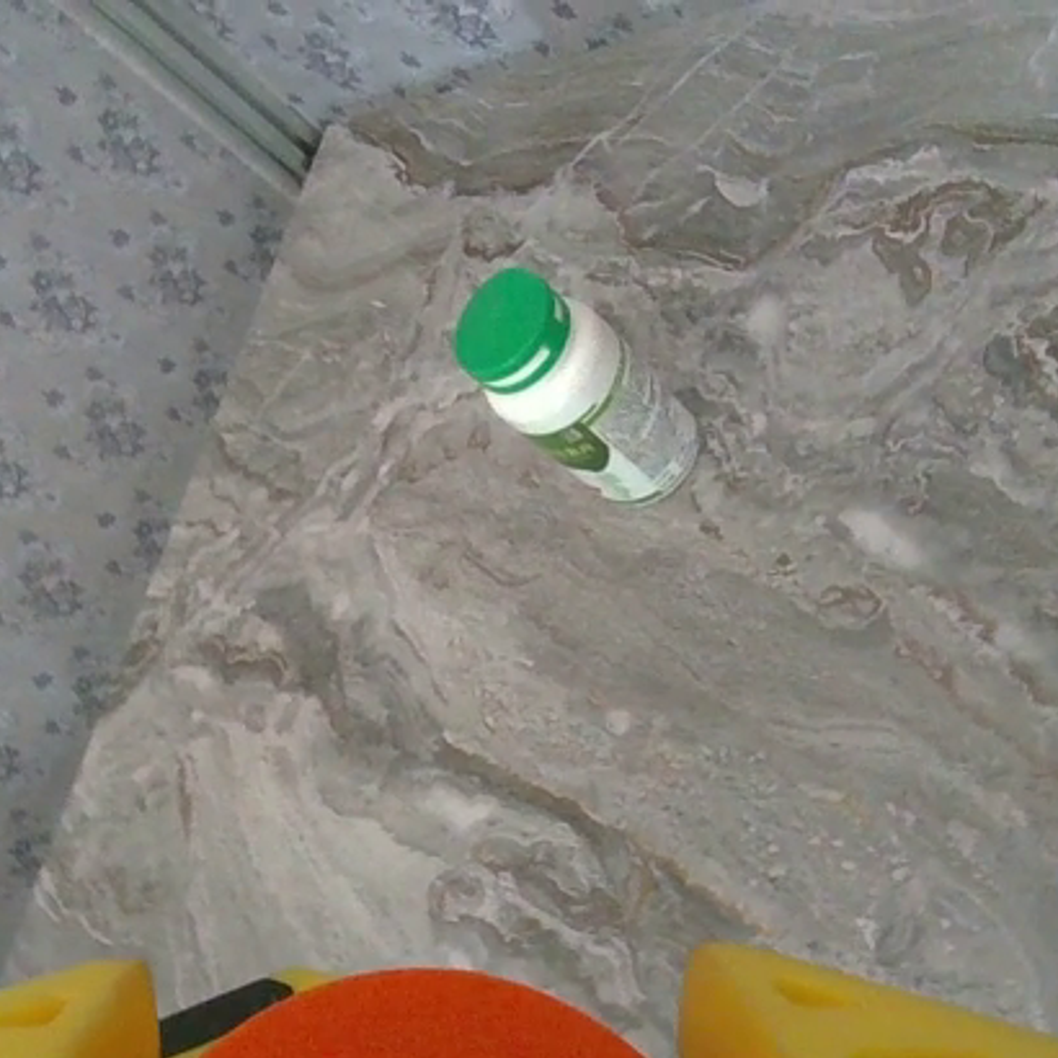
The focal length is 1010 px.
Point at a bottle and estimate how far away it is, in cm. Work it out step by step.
Pixel: (556, 372)
Endpoints: (529, 435), (624, 340)
Apparent size = √((624 - 529)² + (435 - 340)²) = 134 px
Actual size ≈ 4.7 cm
Distance = focal length × actual size / apparent size = 1010 × 4.7 / 134 = 35.4 cm
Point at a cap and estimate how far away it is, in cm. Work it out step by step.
Pixel: (517, 321)
Endpoints: (469, 373), (551, 291)
Apparent size = √((551 - 469)² + (373 - 291)²) = 116 px
Actual size ≈ 3.8 cm
Distance = focal length × actual size / apparent size = 1010 × 3.8 / 116 = 33.1 cm
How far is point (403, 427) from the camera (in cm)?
52.7
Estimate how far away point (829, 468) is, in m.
0.364
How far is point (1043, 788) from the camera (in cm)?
28.9
